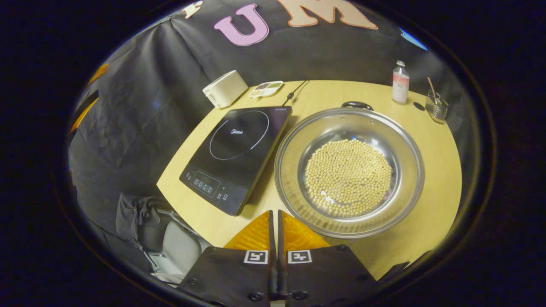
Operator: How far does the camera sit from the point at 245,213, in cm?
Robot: approximately 25.8 centimeters
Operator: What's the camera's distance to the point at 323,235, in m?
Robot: approximately 0.151 meters
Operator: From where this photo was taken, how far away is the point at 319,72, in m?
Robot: approximately 0.482 meters
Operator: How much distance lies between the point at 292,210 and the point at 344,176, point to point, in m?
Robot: approximately 0.137 meters
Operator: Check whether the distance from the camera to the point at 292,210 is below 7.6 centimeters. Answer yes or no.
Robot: no
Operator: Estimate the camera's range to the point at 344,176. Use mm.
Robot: approximately 246 millimeters
